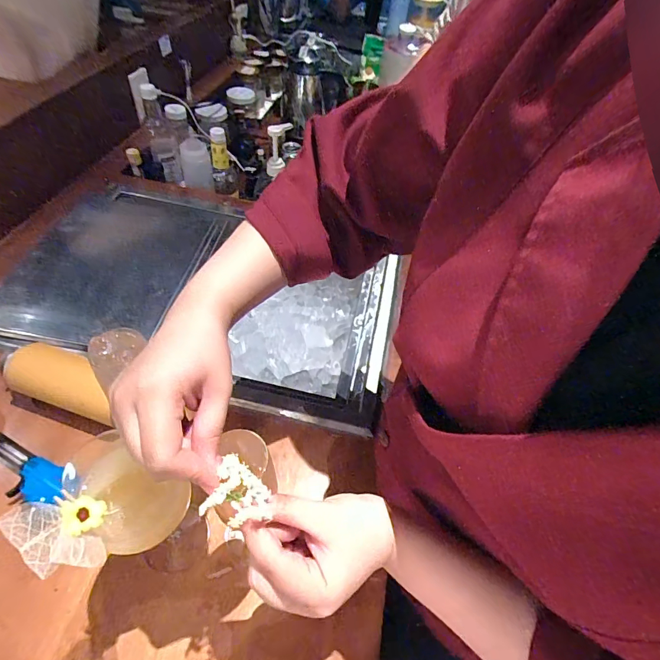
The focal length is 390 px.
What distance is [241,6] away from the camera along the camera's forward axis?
1.415m

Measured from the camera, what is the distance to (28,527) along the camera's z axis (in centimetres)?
23.3

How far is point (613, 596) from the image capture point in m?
0.183

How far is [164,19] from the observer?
4.366 feet

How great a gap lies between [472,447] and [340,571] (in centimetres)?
12.6

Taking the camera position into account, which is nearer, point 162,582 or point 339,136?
point 339,136

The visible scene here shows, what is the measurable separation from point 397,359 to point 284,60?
147.6 centimetres

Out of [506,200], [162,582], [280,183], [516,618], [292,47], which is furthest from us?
[292,47]

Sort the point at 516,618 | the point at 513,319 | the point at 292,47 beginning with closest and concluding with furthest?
the point at 513,319 < the point at 516,618 < the point at 292,47

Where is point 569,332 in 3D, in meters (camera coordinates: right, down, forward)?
(0.105, 0.001, 0.172)

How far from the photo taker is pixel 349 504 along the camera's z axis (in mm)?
286

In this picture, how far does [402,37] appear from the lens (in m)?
1.384

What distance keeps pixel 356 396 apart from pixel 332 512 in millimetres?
322

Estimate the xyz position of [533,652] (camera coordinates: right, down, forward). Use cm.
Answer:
(13.4, 21.2, 25.7)

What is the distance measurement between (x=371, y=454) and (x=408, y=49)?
4.933 ft

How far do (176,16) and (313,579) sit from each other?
5.338 ft

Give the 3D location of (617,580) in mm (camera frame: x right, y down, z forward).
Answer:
(132, 115, 180)

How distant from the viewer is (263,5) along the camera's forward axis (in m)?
1.526

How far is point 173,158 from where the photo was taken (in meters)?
0.959

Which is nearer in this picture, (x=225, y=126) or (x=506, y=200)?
(x=506, y=200)

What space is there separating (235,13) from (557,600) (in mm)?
1804

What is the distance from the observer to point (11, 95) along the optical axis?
0.880 m

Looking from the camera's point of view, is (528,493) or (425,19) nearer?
(528,493)
